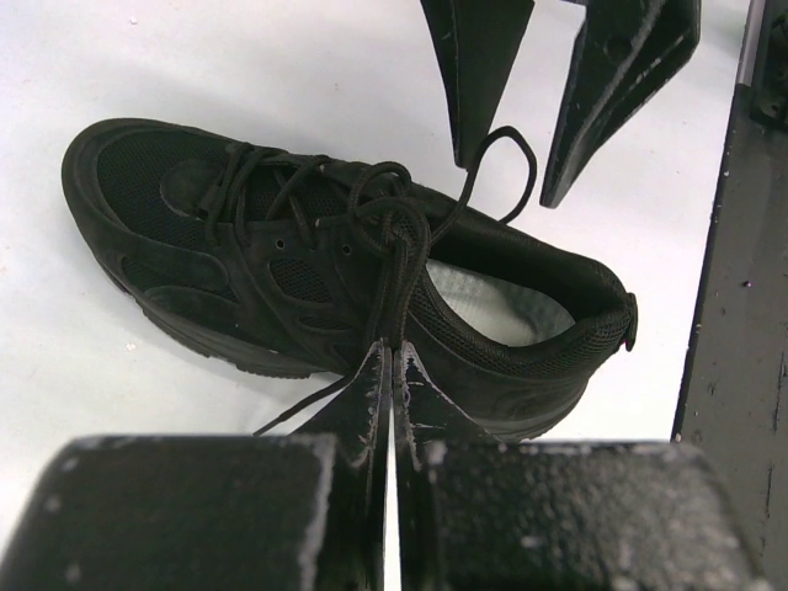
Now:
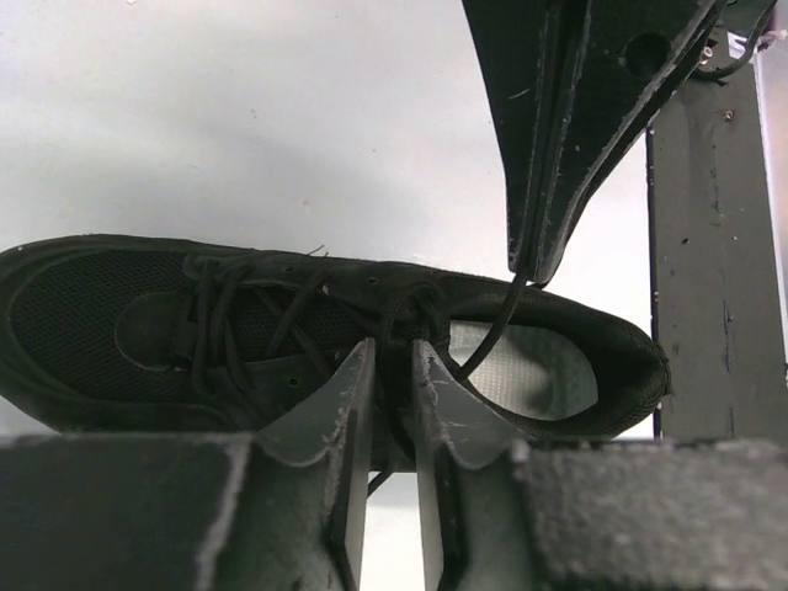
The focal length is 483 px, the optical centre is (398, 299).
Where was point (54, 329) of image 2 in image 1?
[123, 173]
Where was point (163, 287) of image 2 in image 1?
[207, 159]
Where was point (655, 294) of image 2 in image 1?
[697, 326]
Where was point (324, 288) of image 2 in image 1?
[321, 167]
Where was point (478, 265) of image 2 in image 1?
hidden
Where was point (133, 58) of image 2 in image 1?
[256, 35]
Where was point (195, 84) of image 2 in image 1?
[296, 59]
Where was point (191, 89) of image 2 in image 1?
[292, 62]
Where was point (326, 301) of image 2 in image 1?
[321, 177]
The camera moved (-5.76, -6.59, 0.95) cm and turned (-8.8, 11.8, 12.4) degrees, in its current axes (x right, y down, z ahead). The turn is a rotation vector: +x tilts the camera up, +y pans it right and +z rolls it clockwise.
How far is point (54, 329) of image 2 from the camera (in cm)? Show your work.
Match in image 1: (123, 173)
Lens distortion: small
With the camera's turn undone = (123, 173) rotated by (8.8, -11.8, -12.4) degrees = (-84, 151)
Shift in y = 151 - 329 = -178 px
Pixels from centre = 151 - 299 = -148 px
Depth = (focal length * move down - pixels from centre * move ahead) / shift = (483 * (-6.59) - (-148) * 0.95) / (-178) = (-3182.97 - (-140.6)) / (-178) = -3042.37 / (-178) = 17.1 cm
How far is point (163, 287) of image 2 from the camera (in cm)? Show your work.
Match in image 1: (207, 159)
Lens distortion: small
With the camera's turn undone = (207, 159) rotated by (8.8, -11.8, -12.4) degrees = (24, 117)
Shift in y = 117 - 287 = -170 px
Pixels from centre = 117 - 299 = -182 px
Depth = (focal length * move down - pixels from centre * move ahead) / shift = (483 * (-6.59) - (-182) * 0.95) / (-170) = (-3182.97 - (-172.9)) / (-170) = -3010.07 / (-170) = 17.7 cm
